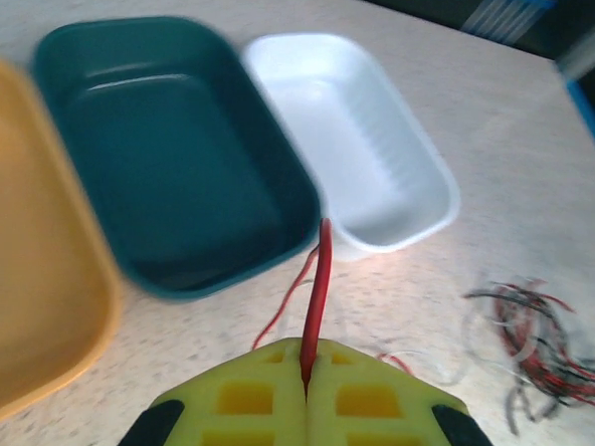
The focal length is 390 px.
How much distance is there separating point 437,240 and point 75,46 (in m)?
0.40

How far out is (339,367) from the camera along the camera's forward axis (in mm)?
75

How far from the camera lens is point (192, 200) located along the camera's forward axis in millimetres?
346

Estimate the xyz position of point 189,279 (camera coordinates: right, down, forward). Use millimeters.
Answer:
(-87, 46, 316)

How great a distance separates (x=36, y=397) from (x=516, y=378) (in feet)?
1.38

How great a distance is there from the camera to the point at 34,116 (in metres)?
0.27

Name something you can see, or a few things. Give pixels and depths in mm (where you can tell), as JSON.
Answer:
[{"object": "teal tray", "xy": [171, 148], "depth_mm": 360}, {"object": "red cable", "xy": [317, 278]}]

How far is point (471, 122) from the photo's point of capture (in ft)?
1.88

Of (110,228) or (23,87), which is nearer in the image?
(23,87)

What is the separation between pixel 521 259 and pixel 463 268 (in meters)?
0.10

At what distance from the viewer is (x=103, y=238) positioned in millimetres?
248

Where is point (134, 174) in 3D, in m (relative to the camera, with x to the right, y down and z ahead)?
(-0.141, -0.042, 0.337)

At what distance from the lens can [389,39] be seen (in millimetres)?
587

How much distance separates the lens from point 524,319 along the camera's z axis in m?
0.44

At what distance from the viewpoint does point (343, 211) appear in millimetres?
407

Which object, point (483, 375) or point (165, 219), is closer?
point (165, 219)

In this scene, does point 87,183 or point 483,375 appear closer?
point 87,183

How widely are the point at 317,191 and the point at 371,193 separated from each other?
0.13 m
